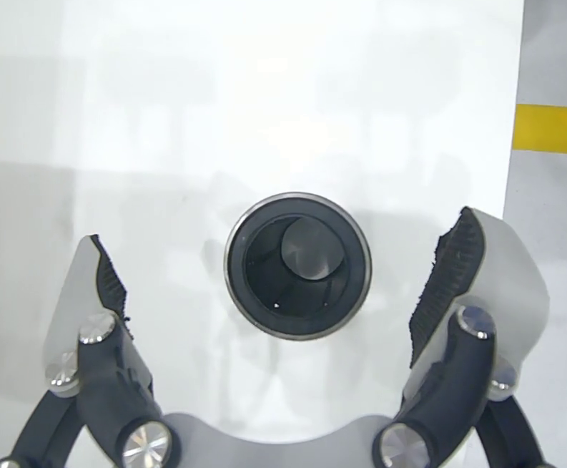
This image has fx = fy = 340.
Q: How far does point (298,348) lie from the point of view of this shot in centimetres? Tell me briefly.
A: The distance from the camera to point (298,348) is 18.8 cm.
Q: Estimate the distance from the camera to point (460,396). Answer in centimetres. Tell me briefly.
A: The distance between the lens and point (460,396) is 6.6 cm.
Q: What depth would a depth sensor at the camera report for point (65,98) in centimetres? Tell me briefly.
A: The camera's distance to point (65,98) comes out to 20.7 cm.
